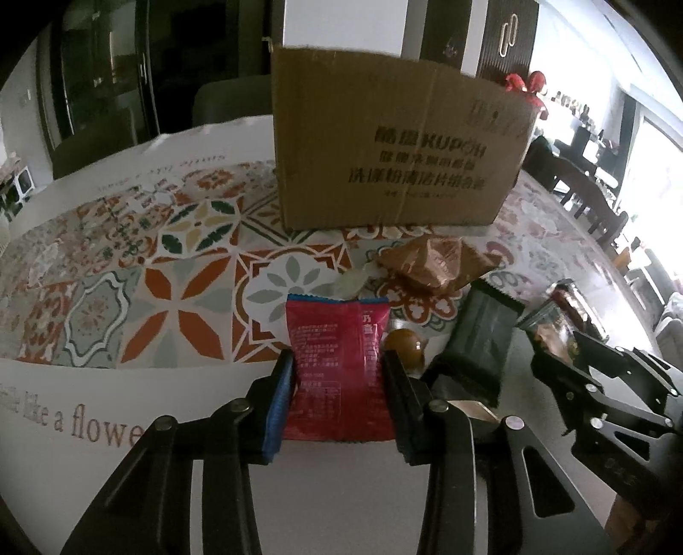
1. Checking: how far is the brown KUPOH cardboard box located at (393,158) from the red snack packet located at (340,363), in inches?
6.0in.
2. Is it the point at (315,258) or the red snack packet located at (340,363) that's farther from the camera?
The point at (315,258).
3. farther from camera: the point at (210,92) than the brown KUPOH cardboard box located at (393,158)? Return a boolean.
True
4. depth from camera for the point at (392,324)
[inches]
6.4in.
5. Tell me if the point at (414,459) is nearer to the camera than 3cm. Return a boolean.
False
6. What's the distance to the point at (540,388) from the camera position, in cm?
13.7cm.
